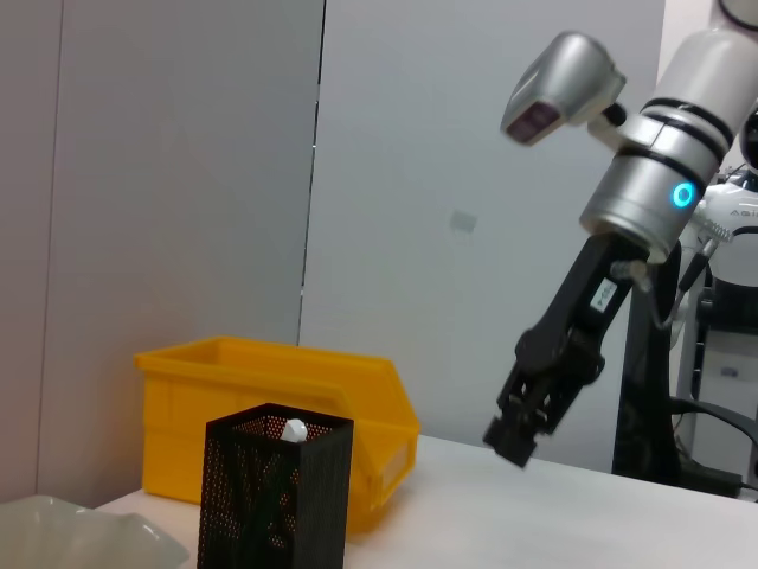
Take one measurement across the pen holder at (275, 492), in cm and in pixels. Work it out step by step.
Physical size ≈ 9.5 cm
Edge pixels: (202, 484), (347, 494)
Size in the image = √((347 - 202)² + (494 - 484)²) = 145 px
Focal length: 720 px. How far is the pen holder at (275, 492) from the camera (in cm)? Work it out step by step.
Depth = focal length × physical size / size in the image = 720 × 9.5 / 145 = 47.2 cm
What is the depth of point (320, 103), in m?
0.91
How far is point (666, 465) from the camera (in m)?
1.51
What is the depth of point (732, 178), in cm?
218.5
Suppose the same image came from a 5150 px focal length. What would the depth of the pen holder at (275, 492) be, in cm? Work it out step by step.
Depth = focal length × physical size / size in the image = 5150 × 9.5 / 145 = 337.4 cm
